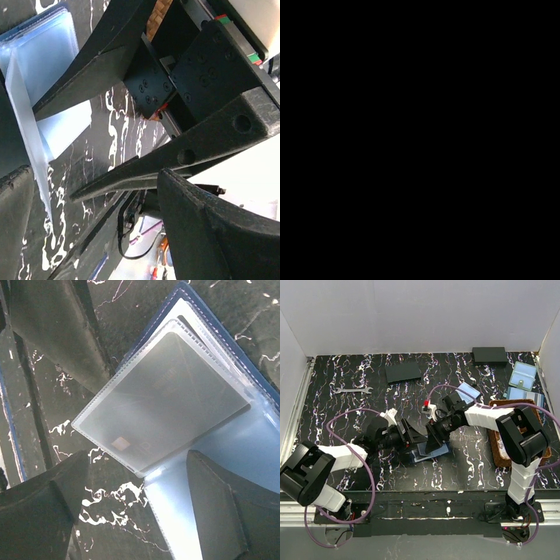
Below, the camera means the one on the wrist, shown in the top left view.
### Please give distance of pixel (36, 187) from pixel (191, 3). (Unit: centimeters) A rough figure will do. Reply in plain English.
Estimated: 17 cm.

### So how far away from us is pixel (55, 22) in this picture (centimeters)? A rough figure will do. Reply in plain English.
It's 20 cm away.

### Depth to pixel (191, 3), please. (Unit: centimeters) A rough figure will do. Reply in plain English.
Somewhere near 14 cm.

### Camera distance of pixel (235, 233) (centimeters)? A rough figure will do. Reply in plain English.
Its depth is about 7 cm.

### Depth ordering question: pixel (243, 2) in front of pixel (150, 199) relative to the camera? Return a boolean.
True

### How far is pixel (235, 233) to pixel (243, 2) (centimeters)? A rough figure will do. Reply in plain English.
Looks like 11 cm.

